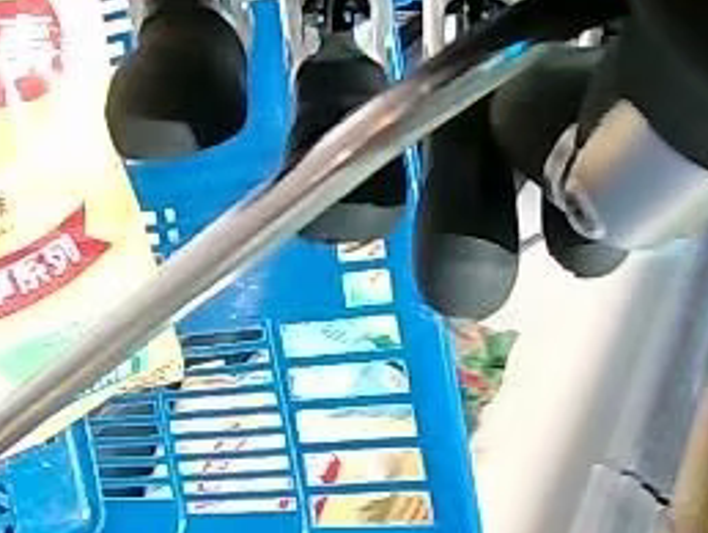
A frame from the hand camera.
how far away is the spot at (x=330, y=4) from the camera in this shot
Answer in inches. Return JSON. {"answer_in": 5.5}
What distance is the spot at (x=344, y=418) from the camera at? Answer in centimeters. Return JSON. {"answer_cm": 39.5}
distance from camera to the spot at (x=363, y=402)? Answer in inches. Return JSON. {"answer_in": 14.8}
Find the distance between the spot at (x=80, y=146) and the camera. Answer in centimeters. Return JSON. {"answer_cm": 30.1}
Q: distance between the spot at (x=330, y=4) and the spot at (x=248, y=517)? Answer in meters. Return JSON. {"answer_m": 0.320}
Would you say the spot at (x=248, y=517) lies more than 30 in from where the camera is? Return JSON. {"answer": false}
